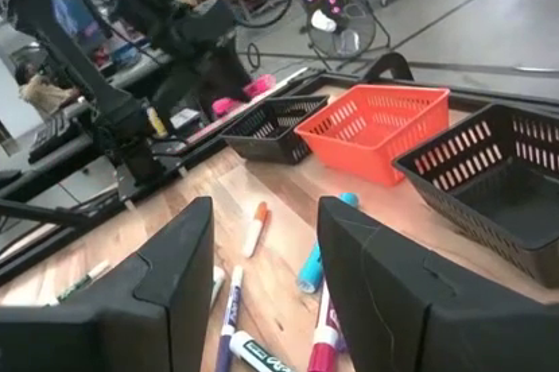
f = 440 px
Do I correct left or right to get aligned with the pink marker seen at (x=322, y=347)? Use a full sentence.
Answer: To center on the pink marker seen at (x=322, y=347), the arm must translate right.
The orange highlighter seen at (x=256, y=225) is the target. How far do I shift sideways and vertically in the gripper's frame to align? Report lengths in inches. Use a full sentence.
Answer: The sideways and vertical offset from the gripper's axis to the orange highlighter seen at (x=256, y=225) is 1.0 in right and 8.3 in down.
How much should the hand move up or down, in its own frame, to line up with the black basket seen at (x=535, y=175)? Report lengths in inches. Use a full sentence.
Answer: In gripper coordinates, the vertical correction needed to align with the black basket seen at (x=535, y=175) is 4.0 in down.
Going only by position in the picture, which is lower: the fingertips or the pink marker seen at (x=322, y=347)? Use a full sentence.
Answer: The pink marker seen at (x=322, y=347) is lower in the picture.
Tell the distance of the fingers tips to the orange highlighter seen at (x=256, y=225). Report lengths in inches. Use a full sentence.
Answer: From the fingertips, the distance to the orange highlighter seen at (x=256, y=225) comes to 15.4 in.
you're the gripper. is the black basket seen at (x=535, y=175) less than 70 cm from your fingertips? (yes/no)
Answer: yes
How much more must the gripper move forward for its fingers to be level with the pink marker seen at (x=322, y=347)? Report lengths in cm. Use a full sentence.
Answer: Measured along the approach axis, the fingertips are short of the pink marker seen at (x=322, y=347) by 13.2 cm.
